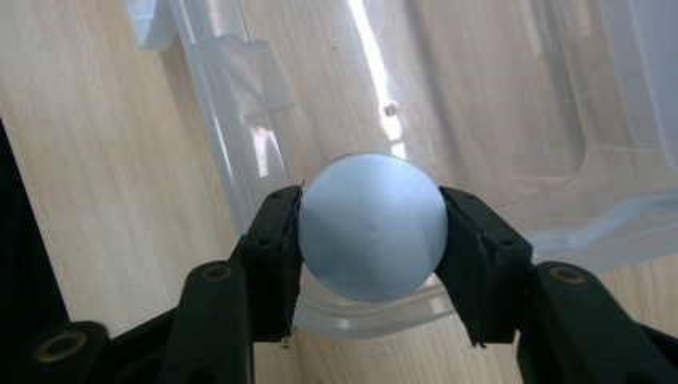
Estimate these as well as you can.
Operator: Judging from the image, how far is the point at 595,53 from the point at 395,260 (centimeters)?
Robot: About 20.8 cm
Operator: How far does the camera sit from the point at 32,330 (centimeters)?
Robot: About 29.7 cm
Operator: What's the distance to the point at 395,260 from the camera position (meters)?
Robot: About 0.087 m
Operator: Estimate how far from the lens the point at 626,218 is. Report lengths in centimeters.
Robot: About 20.5 cm
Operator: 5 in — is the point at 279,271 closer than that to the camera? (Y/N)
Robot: Y
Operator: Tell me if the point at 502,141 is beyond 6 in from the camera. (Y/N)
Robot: Y
